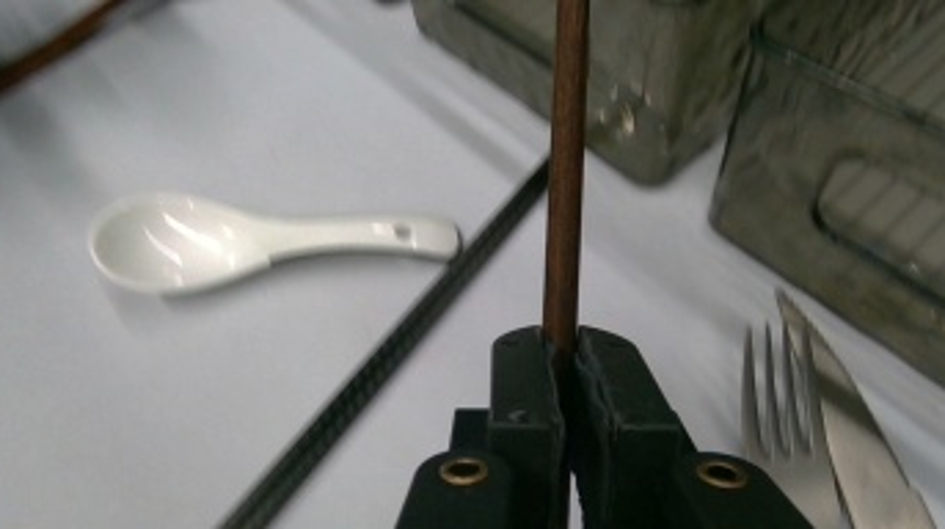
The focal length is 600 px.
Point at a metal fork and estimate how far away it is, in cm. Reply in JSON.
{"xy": [783, 442], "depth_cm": 17.5}
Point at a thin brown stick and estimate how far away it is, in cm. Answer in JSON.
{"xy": [568, 89], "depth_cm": 9.1}
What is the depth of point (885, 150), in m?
0.14
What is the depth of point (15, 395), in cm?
22.0
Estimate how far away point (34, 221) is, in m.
0.26
